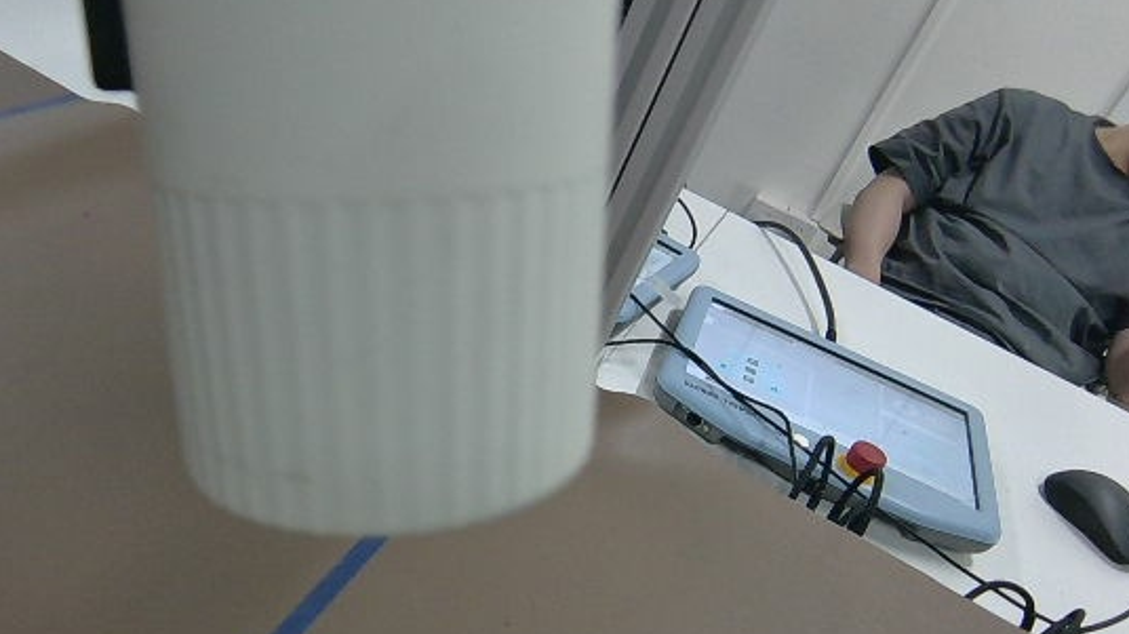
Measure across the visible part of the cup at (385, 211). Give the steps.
Real span ≈ 5.7 cm
Edges: (159, 211), (605, 211)
Span in pixels = 605 - 159 = 446 px
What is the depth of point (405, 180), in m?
0.108
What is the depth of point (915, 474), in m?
0.812
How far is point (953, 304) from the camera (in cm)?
152.3
